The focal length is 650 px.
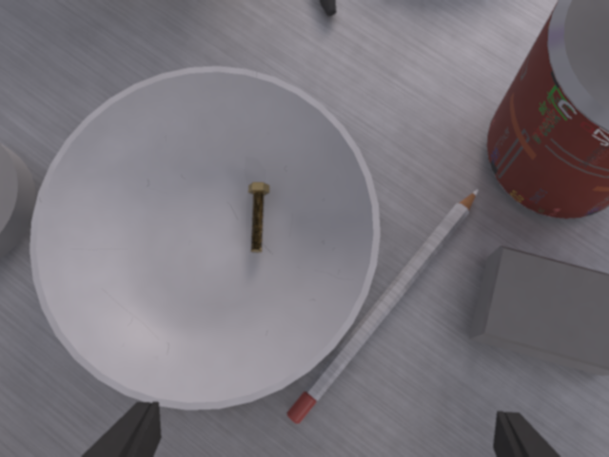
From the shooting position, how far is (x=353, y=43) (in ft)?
1.14

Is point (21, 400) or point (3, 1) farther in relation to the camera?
point (3, 1)

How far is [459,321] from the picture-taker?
310 millimetres

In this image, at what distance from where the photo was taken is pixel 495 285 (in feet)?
0.93

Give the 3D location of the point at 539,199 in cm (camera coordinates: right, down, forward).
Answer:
(10.9, -1.3, 29.9)

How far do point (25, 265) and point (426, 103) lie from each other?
22.1 centimetres

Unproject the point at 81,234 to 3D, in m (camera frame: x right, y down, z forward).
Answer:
(-0.107, 0.003, 0.313)

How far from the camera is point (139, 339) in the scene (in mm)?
304

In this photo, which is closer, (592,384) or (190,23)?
(592,384)

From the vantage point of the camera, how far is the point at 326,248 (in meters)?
0.31

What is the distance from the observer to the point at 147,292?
0.32 metres

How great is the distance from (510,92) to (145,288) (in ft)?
0.63

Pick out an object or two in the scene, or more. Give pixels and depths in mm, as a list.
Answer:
- block [557,311]: 279 mm
- bowl [184,234]: 324 mm
- can [607,102]: 216 mm
- bolt [258,213]: 317 mm
- pencil [380,310]: 306 mm

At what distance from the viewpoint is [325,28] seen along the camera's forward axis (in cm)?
35.0

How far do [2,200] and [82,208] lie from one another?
0.04 metres

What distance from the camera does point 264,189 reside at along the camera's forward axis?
0.32m

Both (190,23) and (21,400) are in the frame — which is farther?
(190,23)

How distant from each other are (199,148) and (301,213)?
6.2 cm
